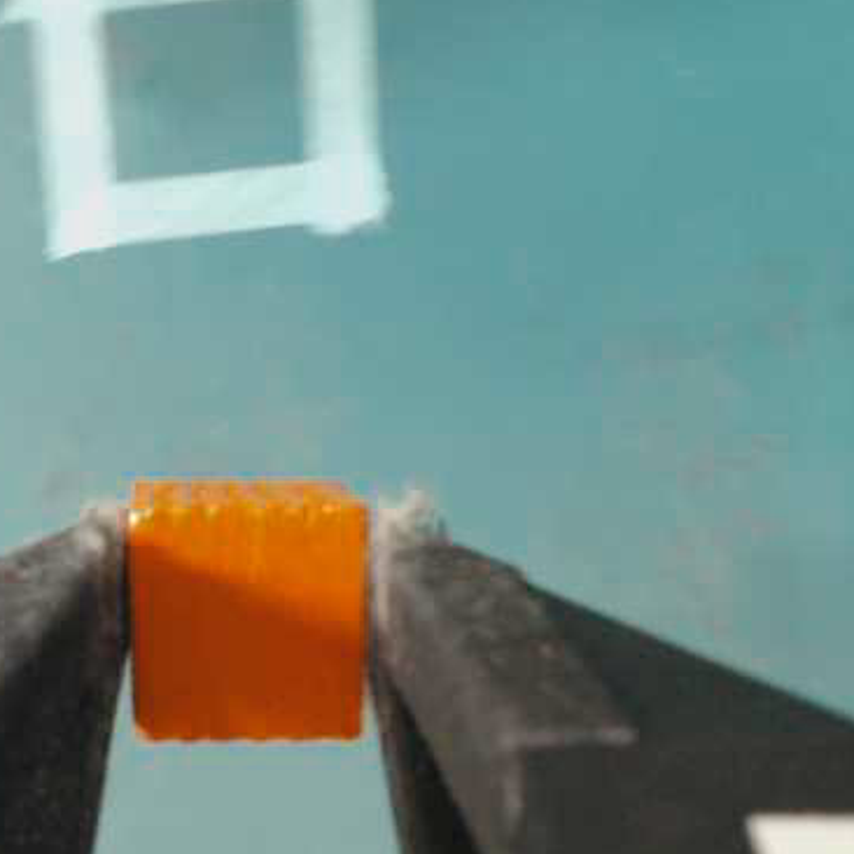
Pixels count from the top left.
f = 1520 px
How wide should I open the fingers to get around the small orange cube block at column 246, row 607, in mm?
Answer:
22 mm
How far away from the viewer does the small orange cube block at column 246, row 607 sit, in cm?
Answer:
14.0 cm
